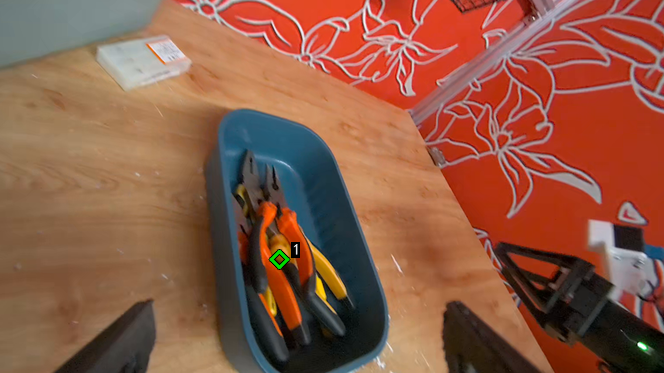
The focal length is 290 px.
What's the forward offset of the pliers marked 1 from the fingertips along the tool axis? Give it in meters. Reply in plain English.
The approach depth from the fingertips to the pliers marked 1 is about 0.149 meters.
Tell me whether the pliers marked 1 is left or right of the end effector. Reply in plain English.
To grasp the pliers marked 1, the jaws have to slide left.
